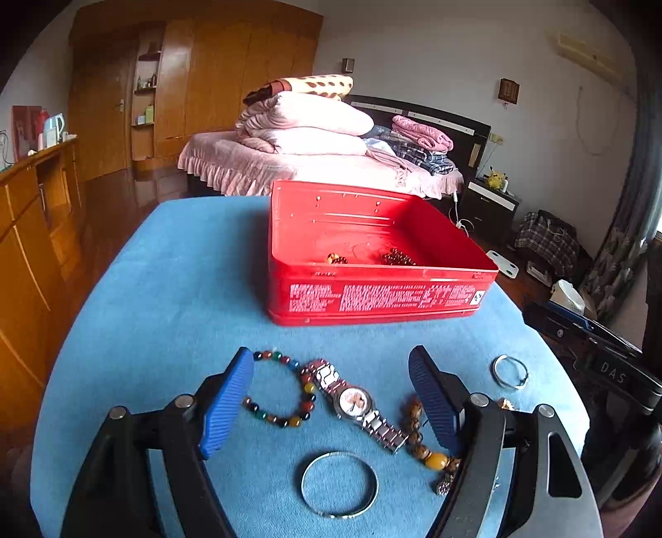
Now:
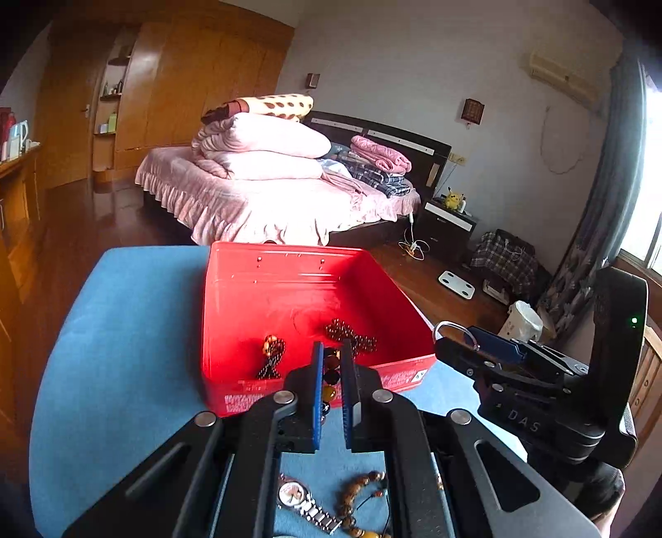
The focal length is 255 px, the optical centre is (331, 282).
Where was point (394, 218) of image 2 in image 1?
[439, 196]
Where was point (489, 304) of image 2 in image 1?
[532, 285]
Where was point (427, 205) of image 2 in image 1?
[470, 184]
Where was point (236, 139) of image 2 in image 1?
[281, 116]
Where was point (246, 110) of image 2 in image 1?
[289, 89]
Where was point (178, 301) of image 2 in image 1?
[238, 234]
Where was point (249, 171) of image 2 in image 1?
[295, 146]
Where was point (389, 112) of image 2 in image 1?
[427, 94]
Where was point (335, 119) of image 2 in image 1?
[374, 102]
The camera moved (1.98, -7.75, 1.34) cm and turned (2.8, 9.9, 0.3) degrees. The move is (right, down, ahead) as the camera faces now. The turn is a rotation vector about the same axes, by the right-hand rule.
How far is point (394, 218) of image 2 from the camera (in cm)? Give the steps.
Same point in image 1: (439, 196)
Lens distortion: too large to triangulate
Depth ~ 188.6 cm
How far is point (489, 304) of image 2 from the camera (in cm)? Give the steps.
Same point in image 1: (532, 285)
Lens distortion: too large to triangulate
Depth ~ 171.9 cm
